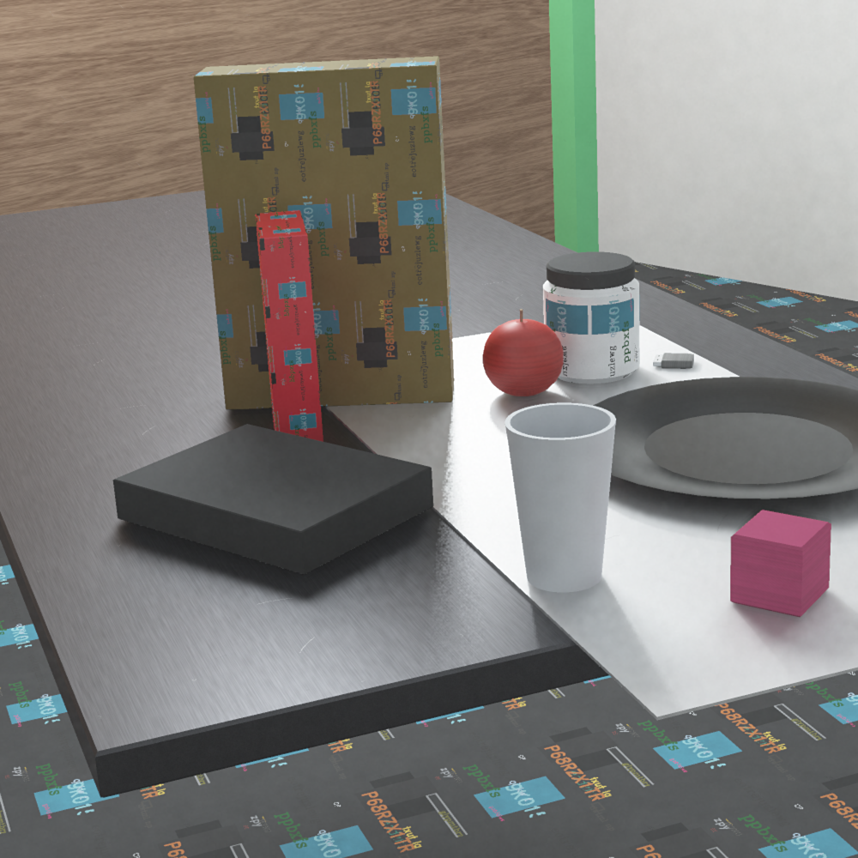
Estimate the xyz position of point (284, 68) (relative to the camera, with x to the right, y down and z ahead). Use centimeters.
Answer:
(-11.3, -28.3, 129.7)

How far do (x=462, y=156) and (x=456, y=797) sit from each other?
2820mm

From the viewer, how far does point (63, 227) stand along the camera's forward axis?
6.868 ft

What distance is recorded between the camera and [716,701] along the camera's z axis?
872 millimetres

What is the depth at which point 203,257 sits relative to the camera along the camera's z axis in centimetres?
189.9

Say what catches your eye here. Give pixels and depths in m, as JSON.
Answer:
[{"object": "plug", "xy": [674, 360], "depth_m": 1.410}]

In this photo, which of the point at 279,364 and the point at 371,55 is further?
the point at 371,55

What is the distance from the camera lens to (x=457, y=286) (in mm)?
1720

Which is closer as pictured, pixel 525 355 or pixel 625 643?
pixel 625 643

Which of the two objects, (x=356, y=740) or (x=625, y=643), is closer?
(x=625, y=643)

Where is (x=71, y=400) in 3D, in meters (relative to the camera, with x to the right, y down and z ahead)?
(-0.307, -0.025, 1.422)

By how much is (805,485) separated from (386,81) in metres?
0.447

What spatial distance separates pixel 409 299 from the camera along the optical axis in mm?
1330

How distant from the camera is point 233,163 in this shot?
1.299 meters

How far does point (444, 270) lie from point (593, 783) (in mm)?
1246

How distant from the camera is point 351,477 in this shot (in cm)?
112.5

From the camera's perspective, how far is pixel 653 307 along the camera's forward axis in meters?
1.605

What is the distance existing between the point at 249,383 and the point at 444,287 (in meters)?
0.181
